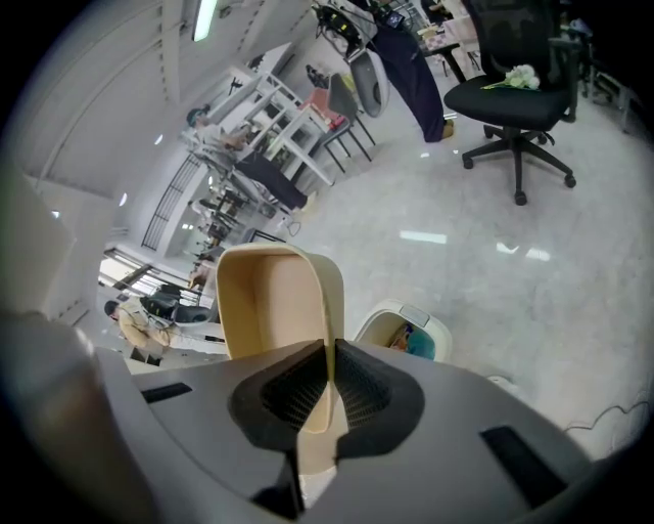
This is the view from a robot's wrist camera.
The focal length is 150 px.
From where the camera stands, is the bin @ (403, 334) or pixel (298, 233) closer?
the bin @ (403, 334)
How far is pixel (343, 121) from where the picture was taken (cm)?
103.1 centimeters
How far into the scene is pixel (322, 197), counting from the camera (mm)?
1615 millimeters
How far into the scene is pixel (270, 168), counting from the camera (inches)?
54.4 inches
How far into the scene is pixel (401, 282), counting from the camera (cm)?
71.3 centimeters
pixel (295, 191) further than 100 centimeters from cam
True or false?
true
